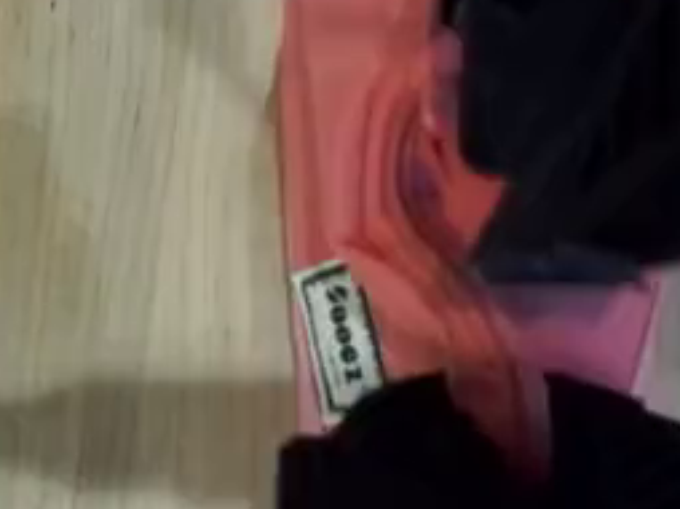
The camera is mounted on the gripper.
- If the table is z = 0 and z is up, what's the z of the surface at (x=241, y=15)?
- ~0.0 centimetres
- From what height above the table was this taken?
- ~26.2 centimetres
